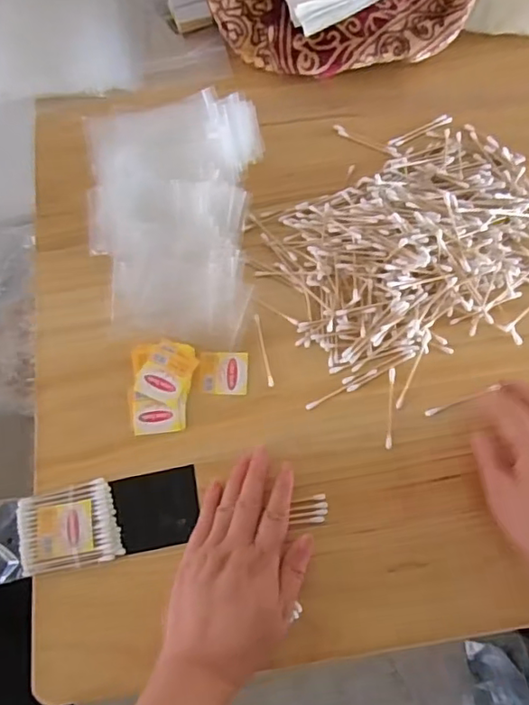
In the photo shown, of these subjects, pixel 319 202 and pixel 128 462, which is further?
pixel 319 202

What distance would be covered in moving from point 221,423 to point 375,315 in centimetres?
16.8

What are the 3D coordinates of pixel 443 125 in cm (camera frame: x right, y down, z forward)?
(19.2, -24.3, 60.2)

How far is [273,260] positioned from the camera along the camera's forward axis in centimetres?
54.2

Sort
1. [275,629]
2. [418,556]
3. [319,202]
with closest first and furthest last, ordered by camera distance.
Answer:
[275,629]
[418,556]
[319,202]

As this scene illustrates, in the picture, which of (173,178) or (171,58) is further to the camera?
(171,58)

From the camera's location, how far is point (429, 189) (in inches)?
21.60

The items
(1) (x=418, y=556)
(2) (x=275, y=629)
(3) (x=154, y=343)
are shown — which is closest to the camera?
(2) (x=275, y=629)

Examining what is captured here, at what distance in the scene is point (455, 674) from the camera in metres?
0.872

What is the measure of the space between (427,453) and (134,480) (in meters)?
0.248

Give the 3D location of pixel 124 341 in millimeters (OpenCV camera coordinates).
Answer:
(-130, -10, 520)

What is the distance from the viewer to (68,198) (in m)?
0.564

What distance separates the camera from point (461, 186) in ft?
1.795

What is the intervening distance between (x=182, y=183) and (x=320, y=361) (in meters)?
0.222

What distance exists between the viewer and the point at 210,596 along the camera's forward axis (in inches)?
15.79

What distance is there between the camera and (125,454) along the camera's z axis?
1.577 feet

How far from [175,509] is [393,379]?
0.219m

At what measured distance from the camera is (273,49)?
2.005ft

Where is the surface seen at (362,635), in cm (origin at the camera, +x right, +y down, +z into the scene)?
(7.5, 21.7, 43.1)

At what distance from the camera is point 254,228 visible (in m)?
0.552

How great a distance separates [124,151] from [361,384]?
0.328 meters

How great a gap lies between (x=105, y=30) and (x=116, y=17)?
19mm
